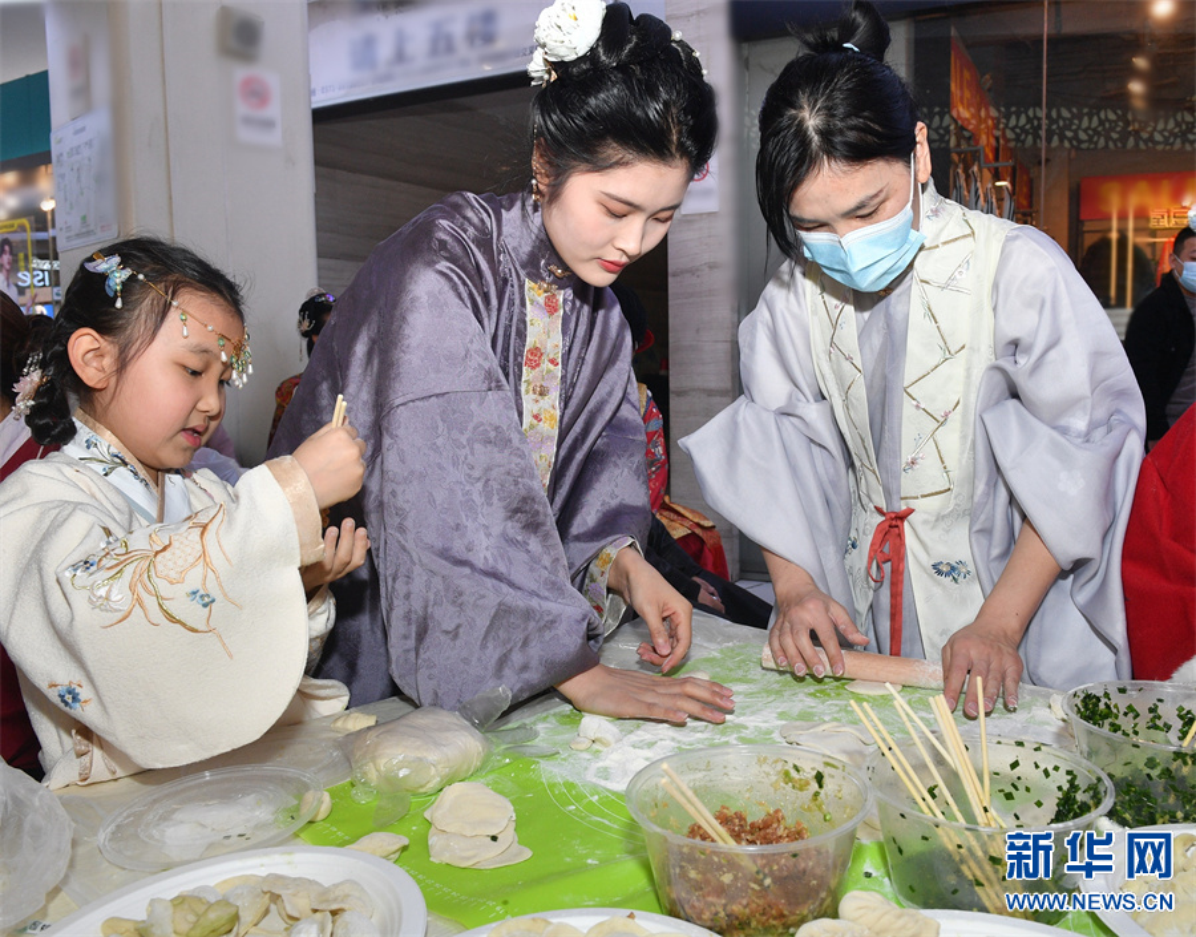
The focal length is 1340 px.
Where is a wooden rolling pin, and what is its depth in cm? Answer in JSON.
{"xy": [876, 669], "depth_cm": 147.6}
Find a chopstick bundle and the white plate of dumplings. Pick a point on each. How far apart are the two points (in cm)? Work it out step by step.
Chopstick bundle: at (930, 808), depth ≈ 101.8 cm
White plate of dumplings: at (278, 860), depth ≈ 105.4 cm
Gap across the image ≈ 50.6 cm
Depth gap = 105.4 − 101.8 = 3.6 cm
Distance = √(gap across the image² + depth gap²) = √(50.6² + 3.6²) = 50.7 cm
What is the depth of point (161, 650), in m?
1.184
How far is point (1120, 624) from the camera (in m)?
1.540
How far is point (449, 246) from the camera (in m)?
1.494
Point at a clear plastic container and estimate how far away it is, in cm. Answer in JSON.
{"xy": [984, 847], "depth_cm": 96.4}
